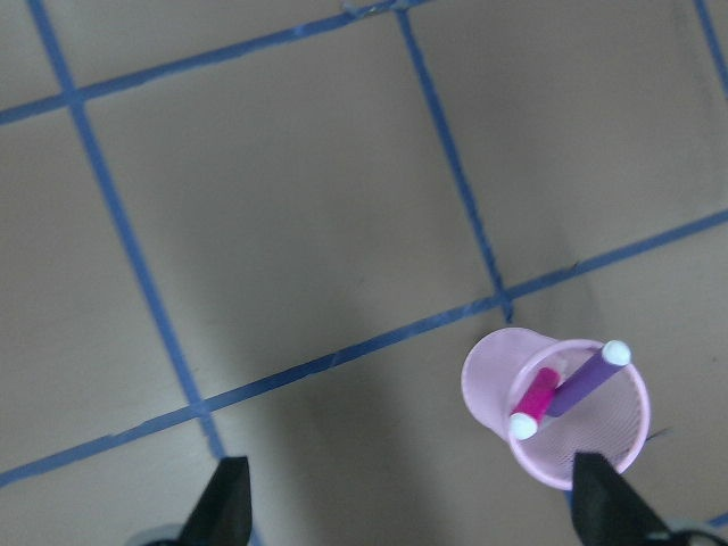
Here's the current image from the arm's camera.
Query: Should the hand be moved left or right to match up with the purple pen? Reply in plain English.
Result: Pretty sure it's right.
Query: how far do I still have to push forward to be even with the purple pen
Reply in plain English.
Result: About 0.120 m, forward only.
